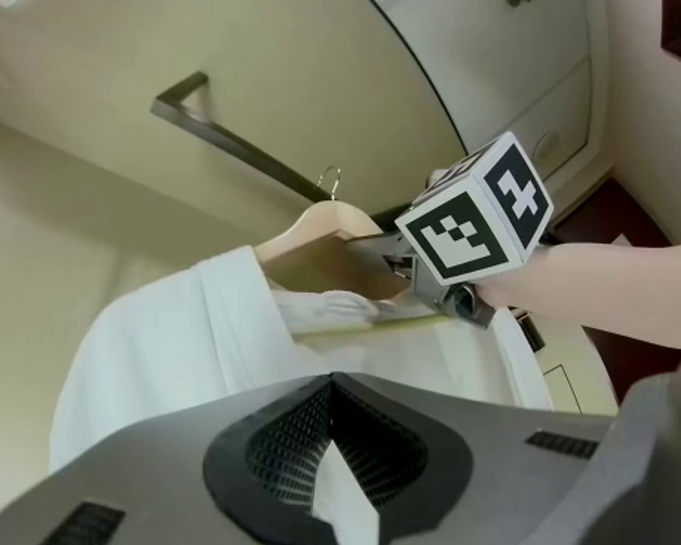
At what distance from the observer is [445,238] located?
0.131m

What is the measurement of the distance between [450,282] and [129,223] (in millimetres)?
515

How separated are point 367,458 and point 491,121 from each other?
0.975 m

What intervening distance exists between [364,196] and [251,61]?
0.413 meters

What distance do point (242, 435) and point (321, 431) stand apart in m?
0.051

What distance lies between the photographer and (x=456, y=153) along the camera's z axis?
54.1 centimetres

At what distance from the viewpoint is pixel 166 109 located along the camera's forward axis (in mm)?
159

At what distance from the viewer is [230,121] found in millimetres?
343

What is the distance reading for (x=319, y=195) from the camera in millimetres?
317

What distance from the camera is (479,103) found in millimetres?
554

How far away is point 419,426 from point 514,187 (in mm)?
123

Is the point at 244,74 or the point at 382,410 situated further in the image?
the point at 244,74

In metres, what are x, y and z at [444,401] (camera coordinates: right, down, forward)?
(0.040, 0.050, 0.077)

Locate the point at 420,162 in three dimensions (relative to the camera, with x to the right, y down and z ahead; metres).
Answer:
(0.216, -0.291, 0.543)

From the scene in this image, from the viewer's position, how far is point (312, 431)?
0.090 m

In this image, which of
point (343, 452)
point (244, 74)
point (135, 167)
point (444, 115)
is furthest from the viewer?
point (444, 115)

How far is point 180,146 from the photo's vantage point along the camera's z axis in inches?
13.54

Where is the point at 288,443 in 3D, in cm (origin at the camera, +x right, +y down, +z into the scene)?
(-1.9, 6.7, 7.5)

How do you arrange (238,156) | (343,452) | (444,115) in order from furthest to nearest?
(444,115), (238,156), (343,452)

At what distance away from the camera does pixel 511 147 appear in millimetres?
99

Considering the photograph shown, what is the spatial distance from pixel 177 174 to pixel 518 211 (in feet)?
1.827

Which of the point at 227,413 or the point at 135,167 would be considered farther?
the point at 135,167

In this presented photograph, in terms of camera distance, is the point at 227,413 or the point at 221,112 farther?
the point at 221,112
